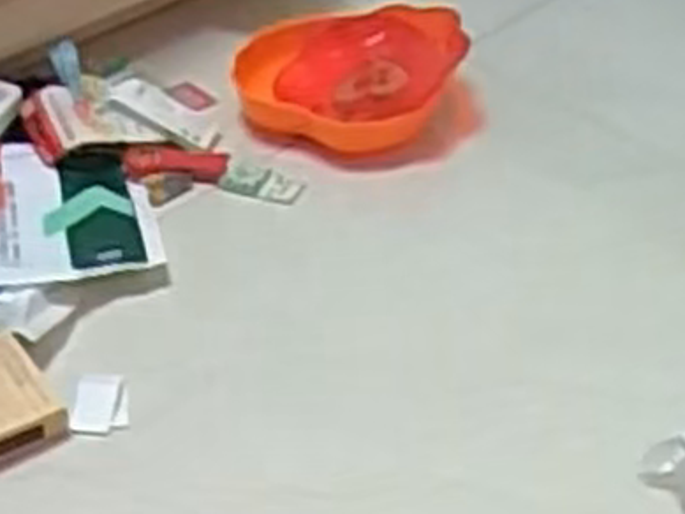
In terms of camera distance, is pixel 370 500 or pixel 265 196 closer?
pixel 370 500

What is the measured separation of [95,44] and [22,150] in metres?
0.323

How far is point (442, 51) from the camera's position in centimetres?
147.3

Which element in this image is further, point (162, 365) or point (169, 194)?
point (169, 194)

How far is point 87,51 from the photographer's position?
1.686 meters

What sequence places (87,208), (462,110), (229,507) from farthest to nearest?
(462,110) > (87,208) > (229,507)

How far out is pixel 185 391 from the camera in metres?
1.145

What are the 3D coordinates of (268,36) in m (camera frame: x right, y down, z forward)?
(-0.084, -0.247, 1.579)

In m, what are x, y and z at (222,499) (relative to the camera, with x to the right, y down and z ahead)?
(-0.090, 0.181, 1.036)

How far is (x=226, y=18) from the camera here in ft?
5.378

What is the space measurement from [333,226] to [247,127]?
0.167 m

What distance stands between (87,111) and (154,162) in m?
0.099

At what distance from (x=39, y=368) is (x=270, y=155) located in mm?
398

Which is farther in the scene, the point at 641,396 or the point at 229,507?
the point at 641,396

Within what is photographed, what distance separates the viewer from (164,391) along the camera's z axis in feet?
3.753

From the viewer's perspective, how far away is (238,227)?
4.452ft

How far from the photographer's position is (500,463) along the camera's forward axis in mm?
1107

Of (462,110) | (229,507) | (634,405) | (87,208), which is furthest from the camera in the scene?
(462,110)

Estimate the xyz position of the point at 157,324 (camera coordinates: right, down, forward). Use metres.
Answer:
(-0.162, 0.059, 1.217)

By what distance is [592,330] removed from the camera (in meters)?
1.249

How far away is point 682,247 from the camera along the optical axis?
1338 millimetres

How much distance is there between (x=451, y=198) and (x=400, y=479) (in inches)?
17.13

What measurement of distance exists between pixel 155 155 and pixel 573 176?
0.429 m
